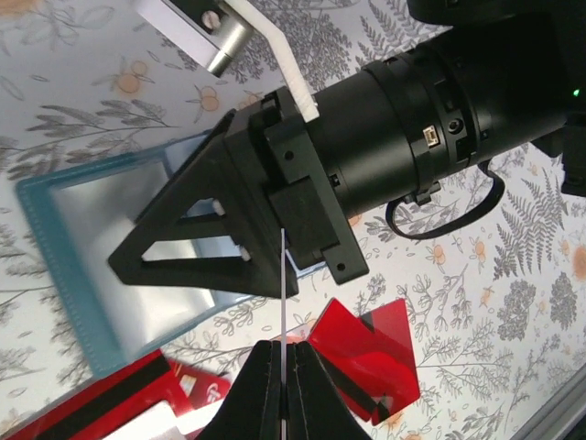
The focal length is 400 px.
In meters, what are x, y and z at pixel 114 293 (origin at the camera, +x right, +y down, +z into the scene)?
(-0.095, 0.039, 0.207)

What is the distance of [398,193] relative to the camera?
0.540 ft

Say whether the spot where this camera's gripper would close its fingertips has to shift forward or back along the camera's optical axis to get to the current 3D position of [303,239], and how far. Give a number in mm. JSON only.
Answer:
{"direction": "forward", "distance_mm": 47}

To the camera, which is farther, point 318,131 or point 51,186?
point 51,186

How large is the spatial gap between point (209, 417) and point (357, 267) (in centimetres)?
14.9

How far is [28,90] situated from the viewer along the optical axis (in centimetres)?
18.9

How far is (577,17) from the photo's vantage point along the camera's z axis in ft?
0.380

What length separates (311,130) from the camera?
15.3 centimetres

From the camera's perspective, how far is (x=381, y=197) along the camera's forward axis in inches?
6.36

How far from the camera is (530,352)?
41.2 cm

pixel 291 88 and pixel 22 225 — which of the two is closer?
pixel 291 88

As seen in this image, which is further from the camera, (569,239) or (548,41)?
(569,239)

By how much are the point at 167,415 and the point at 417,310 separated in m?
0.208

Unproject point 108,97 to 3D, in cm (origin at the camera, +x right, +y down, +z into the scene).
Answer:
(-9.9, -6.6, 20.8)

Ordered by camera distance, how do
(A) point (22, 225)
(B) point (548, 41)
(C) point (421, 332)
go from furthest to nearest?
1. (C) point (421, 332)
2. (A) point (22, 225)
3. (B) point (548, 41)

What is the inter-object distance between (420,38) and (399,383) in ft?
0.931

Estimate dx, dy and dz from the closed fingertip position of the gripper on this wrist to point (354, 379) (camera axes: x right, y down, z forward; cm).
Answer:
(4.7, 8.3, 19.6)

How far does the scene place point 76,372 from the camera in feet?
0.647

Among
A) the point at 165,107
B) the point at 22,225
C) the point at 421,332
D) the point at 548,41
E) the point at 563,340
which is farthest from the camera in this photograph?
the point at 563,340

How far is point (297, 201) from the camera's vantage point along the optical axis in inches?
5.32

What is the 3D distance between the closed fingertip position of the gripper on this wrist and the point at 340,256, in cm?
5.5

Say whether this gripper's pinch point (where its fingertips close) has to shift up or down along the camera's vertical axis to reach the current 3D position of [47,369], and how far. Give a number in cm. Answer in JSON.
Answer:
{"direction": "down", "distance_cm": 4.0}

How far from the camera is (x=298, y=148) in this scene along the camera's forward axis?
126mm

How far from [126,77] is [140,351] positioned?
0.150 metres

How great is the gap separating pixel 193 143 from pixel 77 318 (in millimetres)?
114

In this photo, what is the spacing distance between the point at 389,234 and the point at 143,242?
0.667 feet

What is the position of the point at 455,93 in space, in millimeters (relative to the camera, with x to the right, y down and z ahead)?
(60, -47, 147)
